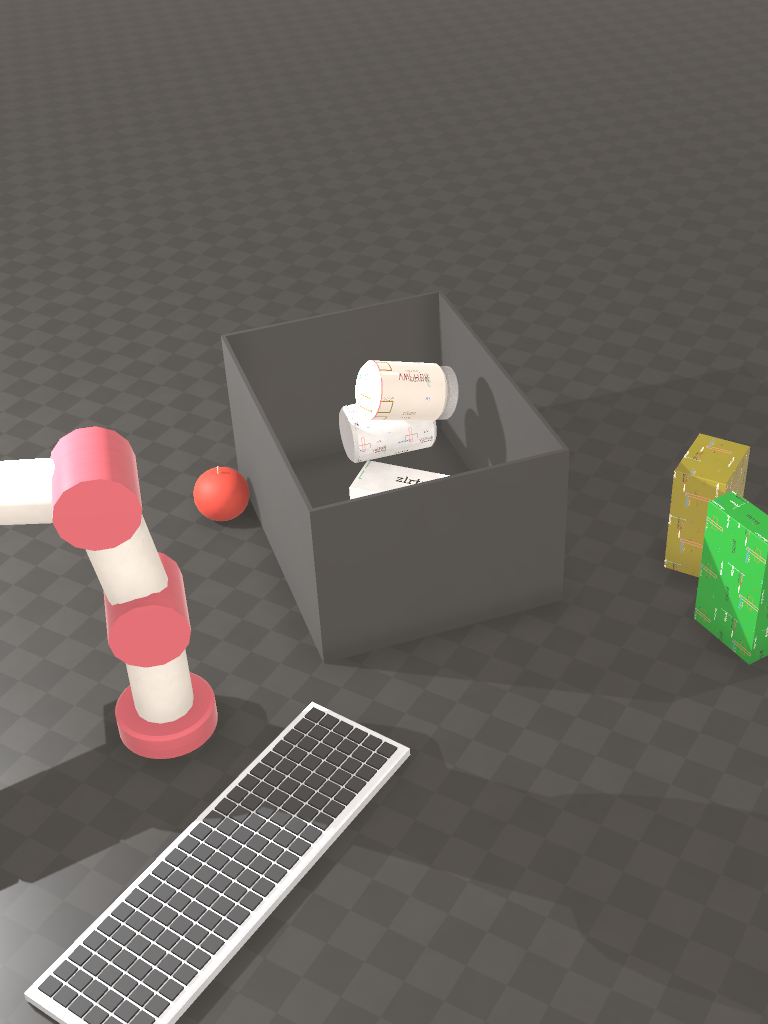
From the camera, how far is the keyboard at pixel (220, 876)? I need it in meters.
around 1.33 meters

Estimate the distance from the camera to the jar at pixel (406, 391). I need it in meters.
around 1.66 meters

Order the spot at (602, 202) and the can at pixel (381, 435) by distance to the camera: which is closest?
the can at pixel (381, 435)

